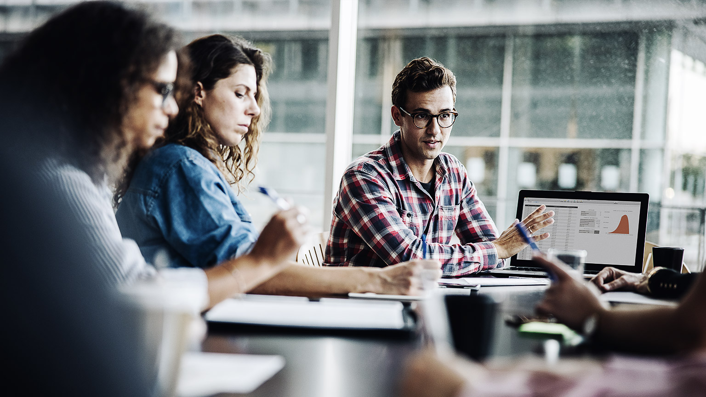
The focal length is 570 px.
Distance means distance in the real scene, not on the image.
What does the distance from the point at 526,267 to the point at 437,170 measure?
0.53m

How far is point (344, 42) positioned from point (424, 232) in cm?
166

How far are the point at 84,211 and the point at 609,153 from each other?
11.3 ft

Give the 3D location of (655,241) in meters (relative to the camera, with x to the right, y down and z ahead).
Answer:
(1.87, 0.27, 3.52)

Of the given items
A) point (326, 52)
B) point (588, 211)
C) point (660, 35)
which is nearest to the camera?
point (588, 211)

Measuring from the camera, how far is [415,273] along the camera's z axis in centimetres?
142

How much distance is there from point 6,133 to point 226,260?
58cm

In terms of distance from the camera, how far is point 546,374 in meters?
0.56

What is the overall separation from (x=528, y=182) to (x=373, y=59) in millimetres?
1365

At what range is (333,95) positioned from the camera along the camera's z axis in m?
3.43

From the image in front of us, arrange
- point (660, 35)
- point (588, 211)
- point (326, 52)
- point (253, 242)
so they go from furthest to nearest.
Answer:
1. point (326, 52)
2. point (660, 35)
3. point (588, 211)
4. point (253, 242)

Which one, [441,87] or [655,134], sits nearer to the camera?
[441,87]

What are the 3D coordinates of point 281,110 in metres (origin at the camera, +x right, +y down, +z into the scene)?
(-0.56, -0.69, 4.45)

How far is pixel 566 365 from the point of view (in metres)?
0.61

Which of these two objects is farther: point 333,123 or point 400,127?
point 333,123

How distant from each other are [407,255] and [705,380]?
1.44m

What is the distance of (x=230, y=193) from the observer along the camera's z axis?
5.11 feet

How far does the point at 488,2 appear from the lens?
150 inches

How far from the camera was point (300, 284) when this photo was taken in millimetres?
1442

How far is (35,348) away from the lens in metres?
0.68

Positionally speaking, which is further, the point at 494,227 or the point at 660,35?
the point at 660,35

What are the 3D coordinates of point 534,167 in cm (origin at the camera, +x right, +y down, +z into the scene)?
(125, -21, 391)

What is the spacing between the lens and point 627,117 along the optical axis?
3484mm
